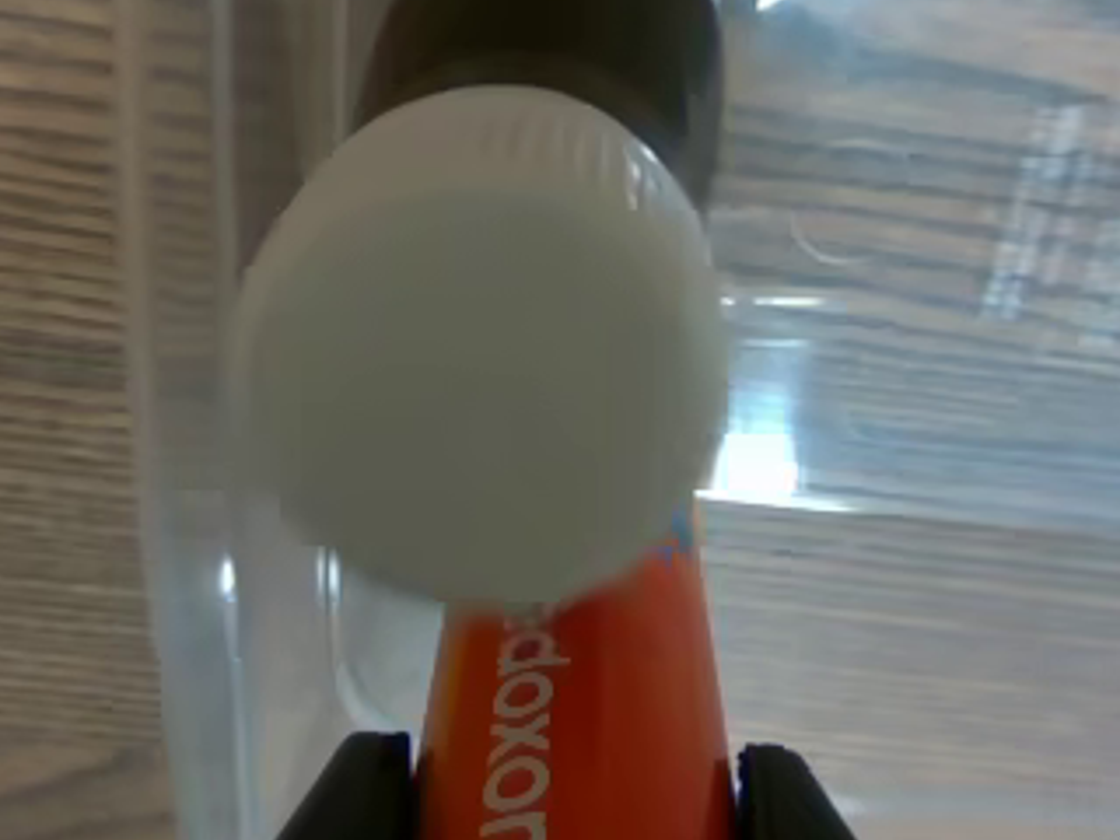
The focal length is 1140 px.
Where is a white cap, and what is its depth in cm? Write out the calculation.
Pixel: (477, 386)
Edges: (477, 89), (477, 603)
Size in the image = 603 - 89 = 514 px
True size ~ 3.0 cm
Distance = focal length * true size / size in the image = 1140 * 3.0 / 514 = 6.7 cm
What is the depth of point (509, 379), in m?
0.062
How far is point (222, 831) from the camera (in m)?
0.239
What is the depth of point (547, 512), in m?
0.066
